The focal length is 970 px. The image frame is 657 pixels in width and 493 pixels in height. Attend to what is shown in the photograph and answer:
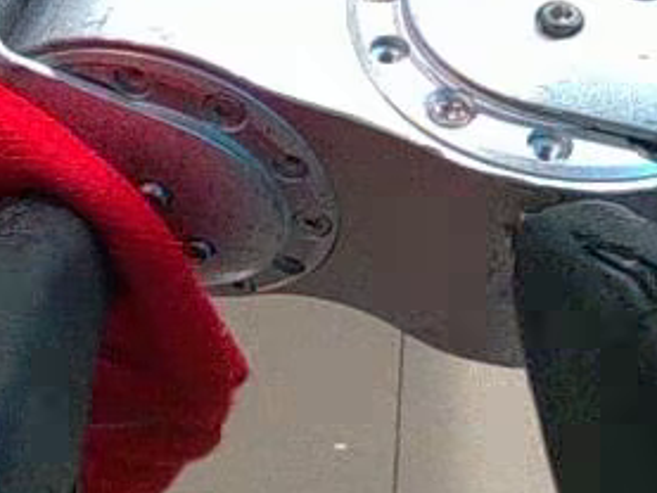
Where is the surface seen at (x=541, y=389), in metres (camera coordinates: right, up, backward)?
(0.020, -0.014, -0.098)

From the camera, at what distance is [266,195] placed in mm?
114

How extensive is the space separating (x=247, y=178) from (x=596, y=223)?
0.040 meters

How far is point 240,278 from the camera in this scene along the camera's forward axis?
125mm

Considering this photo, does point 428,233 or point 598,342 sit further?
point 428,233

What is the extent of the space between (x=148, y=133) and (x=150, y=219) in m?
0.017

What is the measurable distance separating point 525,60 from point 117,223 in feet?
0.165

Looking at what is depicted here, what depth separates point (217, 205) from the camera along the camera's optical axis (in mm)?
116

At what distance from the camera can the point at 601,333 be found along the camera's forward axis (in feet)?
0.271

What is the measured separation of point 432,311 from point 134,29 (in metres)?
0.052

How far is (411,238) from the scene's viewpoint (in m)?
0.118

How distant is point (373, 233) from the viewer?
119mm

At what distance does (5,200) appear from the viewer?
0.297 ft

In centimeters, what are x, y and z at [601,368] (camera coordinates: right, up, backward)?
(2.2, -1.0, -8.3)

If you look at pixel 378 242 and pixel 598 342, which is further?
pixel 378 242

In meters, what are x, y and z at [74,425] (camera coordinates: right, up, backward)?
(-0.022, -0.015, -0.083)

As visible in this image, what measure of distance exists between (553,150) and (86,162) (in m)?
0.052

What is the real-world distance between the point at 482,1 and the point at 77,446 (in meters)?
0.069

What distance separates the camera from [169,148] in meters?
0.111

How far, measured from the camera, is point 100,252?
0.309 feet
